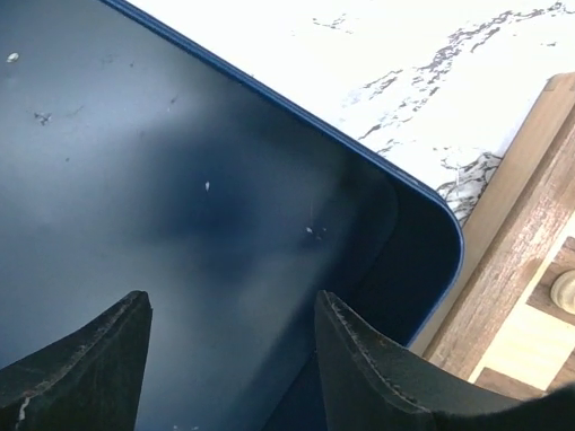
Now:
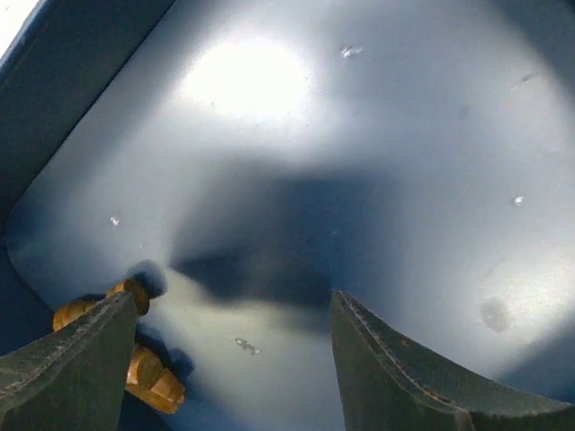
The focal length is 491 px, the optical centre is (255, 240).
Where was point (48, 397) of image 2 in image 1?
on the gripper
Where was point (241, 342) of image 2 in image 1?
hidden
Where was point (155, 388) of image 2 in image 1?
out of view
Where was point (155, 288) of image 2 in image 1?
out of view
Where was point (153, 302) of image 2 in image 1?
out of view
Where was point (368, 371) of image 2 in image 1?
on the gripper
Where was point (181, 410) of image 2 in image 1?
out of view
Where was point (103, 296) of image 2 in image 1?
out of view
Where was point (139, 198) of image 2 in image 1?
out of view
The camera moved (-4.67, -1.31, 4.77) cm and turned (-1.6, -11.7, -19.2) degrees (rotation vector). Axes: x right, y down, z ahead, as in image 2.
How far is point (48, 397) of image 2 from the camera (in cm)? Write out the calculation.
Same point in image 1: it moves with the camera, so can't triangulate
Depth by eye ≈ 8.4 cm
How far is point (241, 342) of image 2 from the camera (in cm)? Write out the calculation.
Same point in image 1: hidden, so can't triangulate
Depth by eye ≈ 17.2 cm
